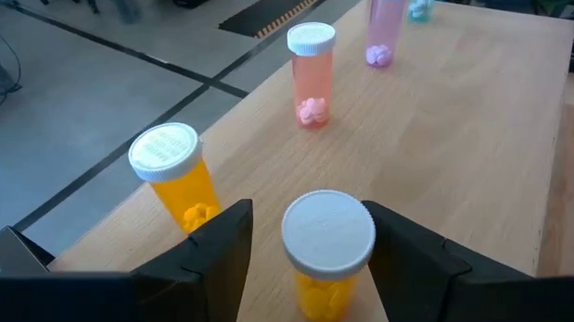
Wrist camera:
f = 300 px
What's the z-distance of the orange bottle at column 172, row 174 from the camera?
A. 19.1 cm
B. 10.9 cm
B

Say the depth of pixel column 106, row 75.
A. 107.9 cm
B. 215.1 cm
B

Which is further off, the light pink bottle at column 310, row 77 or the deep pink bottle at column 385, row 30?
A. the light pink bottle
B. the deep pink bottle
B

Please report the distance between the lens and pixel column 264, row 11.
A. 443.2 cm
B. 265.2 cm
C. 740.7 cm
B

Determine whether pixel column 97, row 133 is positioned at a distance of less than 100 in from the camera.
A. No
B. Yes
B

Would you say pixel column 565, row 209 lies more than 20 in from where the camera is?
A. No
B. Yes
A

